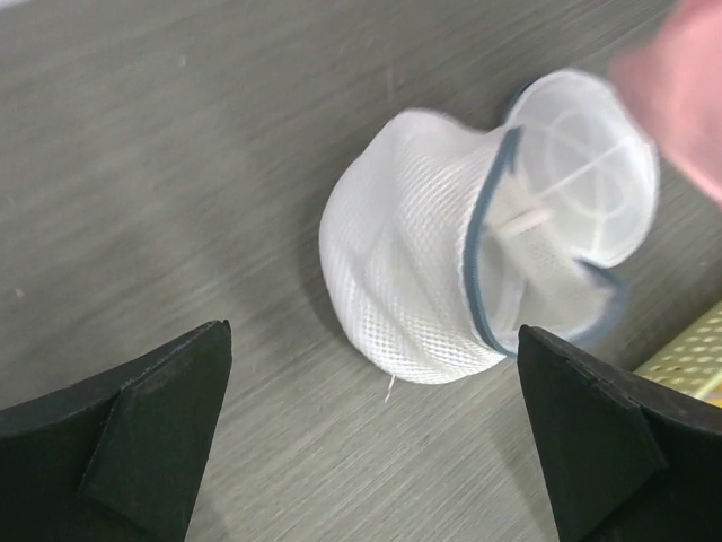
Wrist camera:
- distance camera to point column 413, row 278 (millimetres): 257
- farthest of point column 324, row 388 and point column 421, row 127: point column 324, row 388
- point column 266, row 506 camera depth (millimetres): 308
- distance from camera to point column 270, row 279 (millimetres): 325
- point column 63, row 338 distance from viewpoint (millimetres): 291
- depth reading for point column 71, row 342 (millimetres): 292
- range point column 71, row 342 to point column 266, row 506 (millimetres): 154
